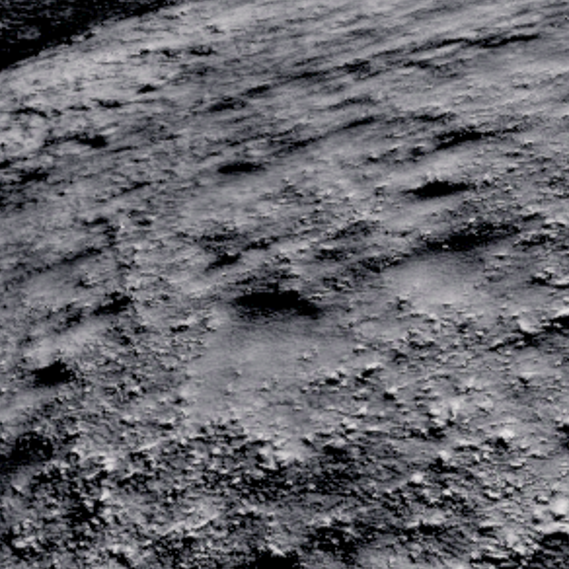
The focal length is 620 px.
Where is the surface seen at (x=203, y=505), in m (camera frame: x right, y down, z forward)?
(-0.50, 1.39, 3.85)

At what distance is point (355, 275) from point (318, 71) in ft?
25.8

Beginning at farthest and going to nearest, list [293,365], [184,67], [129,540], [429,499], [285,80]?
[184,67] → [285,80] → [293,365] → [129,540] → [429,499]

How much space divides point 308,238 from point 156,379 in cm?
206

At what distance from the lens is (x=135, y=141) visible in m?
13.9

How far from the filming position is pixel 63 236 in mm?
10334

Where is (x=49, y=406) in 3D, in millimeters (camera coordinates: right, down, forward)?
(-2053, 1139, 5922)

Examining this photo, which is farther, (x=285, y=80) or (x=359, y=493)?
(x=285, y=80)

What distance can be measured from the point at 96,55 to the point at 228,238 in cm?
2018

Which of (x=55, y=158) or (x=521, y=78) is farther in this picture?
(x=55, y=158)

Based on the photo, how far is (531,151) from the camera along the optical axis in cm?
589

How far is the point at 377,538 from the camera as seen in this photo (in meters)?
3.00

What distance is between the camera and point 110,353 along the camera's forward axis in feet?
20.5

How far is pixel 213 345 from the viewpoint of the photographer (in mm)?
5460

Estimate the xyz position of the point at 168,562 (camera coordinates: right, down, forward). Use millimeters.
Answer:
(-674, 1632, 3587)

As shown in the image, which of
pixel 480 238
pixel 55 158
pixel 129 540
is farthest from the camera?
pixel 55 158

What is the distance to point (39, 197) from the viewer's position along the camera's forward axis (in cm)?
1329

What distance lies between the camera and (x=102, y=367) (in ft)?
19.9

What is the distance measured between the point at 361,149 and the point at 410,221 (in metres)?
2.38

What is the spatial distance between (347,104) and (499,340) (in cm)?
662

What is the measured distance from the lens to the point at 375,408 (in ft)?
12.6

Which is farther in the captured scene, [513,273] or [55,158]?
[55,158]

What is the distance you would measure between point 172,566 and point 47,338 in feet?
14.0
